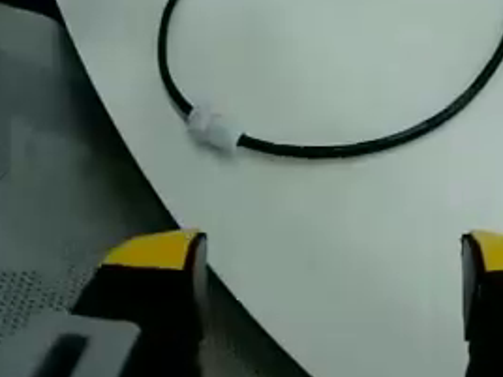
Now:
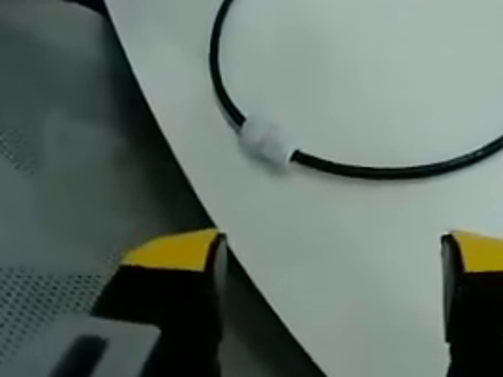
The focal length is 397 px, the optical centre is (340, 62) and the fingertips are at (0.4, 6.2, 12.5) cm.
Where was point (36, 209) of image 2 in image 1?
out of view
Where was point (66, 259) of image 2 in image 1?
[28, 258]
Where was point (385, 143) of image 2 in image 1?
[327, 122]
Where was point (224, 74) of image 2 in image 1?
[171, 65]
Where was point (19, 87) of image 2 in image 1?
out of view
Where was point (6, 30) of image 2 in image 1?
out of view
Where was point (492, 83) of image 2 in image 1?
[434, 58]
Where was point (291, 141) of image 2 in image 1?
[237, 126]
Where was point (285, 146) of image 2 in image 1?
[231, 132]
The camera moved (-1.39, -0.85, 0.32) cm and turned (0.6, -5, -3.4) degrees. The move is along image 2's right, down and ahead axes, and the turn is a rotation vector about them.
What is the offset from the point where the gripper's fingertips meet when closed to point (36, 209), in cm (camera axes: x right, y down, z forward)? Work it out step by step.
In image 1: out of view, so can't triangulate
Depth ≈ 15.0 cm
Right of the camera ≈ -15.8 cm
Down from the camera ≈ 7.6 cm
Offset = (right, down, depth) - fingertips = (-15.8, 7.6, 15.0) - (0.4, 6.2, 12.5) = (-16.2, 1.4, 2.5) cm
Between the fingers? no
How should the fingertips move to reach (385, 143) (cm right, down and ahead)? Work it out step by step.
In image 1: (327, 122)
Lens distortion: small
Without the rotation = (327, 122) rotated by (-0.6, 5, 3.4) degrees = (358, 126)
Parallax in x = 358 - 385 = -27 px
Pixels from centre = 358 - 340 = 18 px
Depth = (focal length * move right - pixels from centre * move ahead) / parallax = (397 * (-1.39) - 18 * 0.32) / (-27) = (-551.83 - 5.76) / (-27) = -557.59 / (-27) = 20.7 cm
Right of the camera = (x - centre x) * depth / focal length = (385 - 340) * 20.7 / 397 = 2.3 cm
Down from the camera = (y - centre y) * depth / focal length = (143 - 62) * 20.7 / 397 = 4.2 cm
Offset = (right, down, depth) - fingertips = (2.3, 4.2, 20.7) - (0.4, 6.2, 12.5) = (1.9, -2.0, 8.2) cm
Between the fingers? no
